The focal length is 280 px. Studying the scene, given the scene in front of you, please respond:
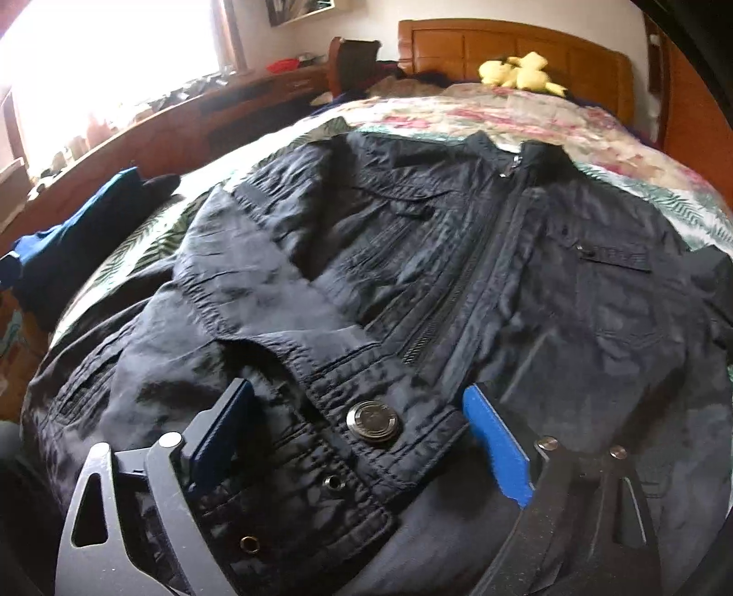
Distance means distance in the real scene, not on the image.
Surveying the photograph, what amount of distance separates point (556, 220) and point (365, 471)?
0.852ft

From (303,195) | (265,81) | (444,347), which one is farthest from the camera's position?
(265,81)

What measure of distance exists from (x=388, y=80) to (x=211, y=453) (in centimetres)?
162.3

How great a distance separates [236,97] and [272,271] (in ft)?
4.627

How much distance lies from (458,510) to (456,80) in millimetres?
1804

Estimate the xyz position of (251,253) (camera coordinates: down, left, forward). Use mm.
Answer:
(-35, 72, 181)

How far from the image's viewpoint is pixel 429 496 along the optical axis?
82mm

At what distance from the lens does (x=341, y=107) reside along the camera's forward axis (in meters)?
0.908

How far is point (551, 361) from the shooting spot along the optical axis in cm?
11.7

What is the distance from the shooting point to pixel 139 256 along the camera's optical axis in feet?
0.836

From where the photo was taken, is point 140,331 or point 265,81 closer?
point 140,331

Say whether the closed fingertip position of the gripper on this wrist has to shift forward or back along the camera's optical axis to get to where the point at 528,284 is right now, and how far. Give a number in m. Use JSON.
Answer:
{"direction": "forward", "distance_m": 0.035}

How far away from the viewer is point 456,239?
0.213m

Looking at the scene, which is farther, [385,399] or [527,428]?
[385,399]

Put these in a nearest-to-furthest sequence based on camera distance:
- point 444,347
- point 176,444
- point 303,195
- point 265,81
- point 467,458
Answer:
point 176,444 < point 467,458 < point 444,347 < point 303,195 < point 265,81

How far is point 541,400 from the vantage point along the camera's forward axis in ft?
0.334

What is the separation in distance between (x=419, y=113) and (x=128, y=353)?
0.933 meters

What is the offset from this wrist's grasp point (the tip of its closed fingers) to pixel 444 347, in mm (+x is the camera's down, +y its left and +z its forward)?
(-15, -43, 9)

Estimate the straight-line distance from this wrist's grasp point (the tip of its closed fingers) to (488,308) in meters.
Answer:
0.087

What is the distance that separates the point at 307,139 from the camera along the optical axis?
0.482 m

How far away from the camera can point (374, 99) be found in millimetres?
956

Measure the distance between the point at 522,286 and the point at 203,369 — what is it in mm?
196

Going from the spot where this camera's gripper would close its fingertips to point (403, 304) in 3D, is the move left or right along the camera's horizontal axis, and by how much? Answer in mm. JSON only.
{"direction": "right", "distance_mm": 26}

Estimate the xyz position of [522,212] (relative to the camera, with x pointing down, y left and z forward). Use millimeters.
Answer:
(-88, -156, 224)

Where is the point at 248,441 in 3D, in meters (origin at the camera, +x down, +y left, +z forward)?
(0.057, 0.046, 0.102)

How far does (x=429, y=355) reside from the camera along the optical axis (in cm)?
13.5

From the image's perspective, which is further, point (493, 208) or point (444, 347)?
point (493, 208)
